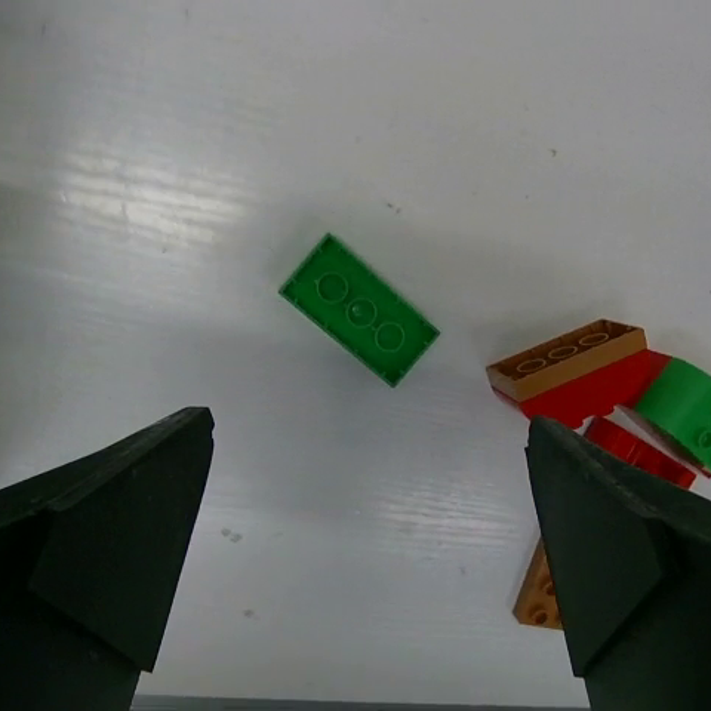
What's the distance to the green lego at pixel (688, 403) from the camera position (cm)? Use a full sentence.

The green lego at pixel (688, 403) is at a depth of 25.8 cm.

In the real world, how wide is the green brick at pixel (335, 289) (cm)? Use a full sentence.

To grasp the green brick at pixel (335, 289), the gripper must open about 3.2 cm.

From end to end, how long is the green brick at pixel (335, 289) (cm)? Use a full sentence.

The estimate for the length of the green brick at pixel (335, 289) is 6.4 cm.

Give the depth of the green brick at pixel (335, 289) relative to the camera. (Unit: cm) Use a full sentence.

In this image, the depth of the green brick at pixel (335, 289) is roughly 24.2 cm.

